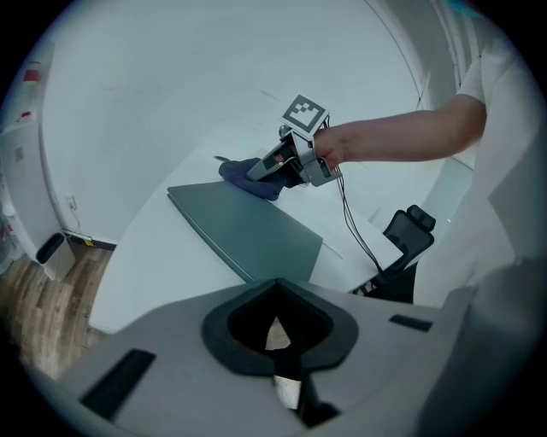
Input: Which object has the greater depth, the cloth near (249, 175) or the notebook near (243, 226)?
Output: The cloth.
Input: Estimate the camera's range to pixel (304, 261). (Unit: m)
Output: 0.152 m.
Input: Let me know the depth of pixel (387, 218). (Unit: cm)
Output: 114.1 cm.
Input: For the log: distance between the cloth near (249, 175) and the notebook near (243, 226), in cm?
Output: 12.2 cm.
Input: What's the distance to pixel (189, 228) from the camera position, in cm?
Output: 13.3 cm.
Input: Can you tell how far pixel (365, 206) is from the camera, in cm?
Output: 117.6 cm.
